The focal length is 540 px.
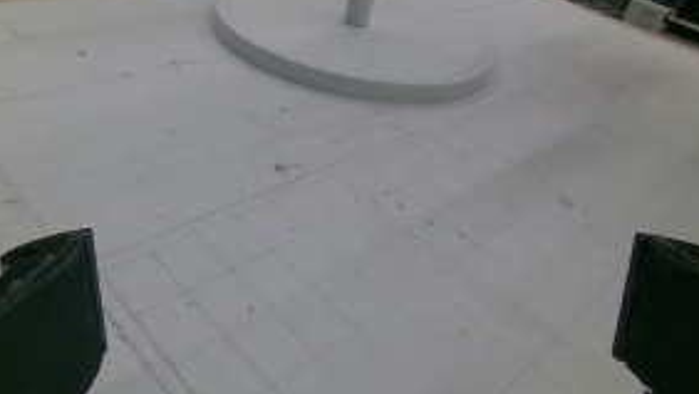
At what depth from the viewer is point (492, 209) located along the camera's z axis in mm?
268

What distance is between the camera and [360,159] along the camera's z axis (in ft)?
0.92

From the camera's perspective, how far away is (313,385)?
16.4 cm

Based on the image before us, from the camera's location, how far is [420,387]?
172mm

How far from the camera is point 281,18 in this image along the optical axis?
1.285 ft

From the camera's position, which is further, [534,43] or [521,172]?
[534,43]

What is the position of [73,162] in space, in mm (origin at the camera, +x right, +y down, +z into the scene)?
(-122, -15, 229)

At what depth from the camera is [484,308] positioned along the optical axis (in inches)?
8.21

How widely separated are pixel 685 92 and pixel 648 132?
124 millimetres

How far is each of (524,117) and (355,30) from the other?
134 mm

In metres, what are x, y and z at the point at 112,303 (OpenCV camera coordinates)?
(-0.079, 0.035, 0.171)

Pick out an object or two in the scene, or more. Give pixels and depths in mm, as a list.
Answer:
- white stand (350, 43): 377 mm
- white mat (301, 234): 222 mm

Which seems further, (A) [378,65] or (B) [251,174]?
(A) [378,65]

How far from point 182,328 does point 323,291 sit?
2.10 inches

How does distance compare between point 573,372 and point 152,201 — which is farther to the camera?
point 152,201

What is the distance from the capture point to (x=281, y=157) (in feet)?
0.87

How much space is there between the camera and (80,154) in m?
0.23

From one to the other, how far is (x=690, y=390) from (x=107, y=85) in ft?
0.96
